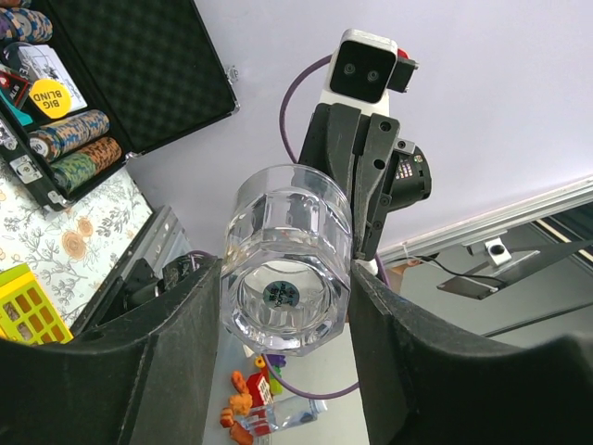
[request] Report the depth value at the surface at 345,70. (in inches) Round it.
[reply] about 10 inches
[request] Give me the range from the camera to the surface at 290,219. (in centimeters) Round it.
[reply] about 14 centimeters
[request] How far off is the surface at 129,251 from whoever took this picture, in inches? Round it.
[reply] about 23 inches
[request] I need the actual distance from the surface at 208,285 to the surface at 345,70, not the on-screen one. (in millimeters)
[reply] about 210 millimeters
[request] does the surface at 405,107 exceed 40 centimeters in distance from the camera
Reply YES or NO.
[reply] YES
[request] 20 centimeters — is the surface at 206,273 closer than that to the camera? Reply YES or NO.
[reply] YES
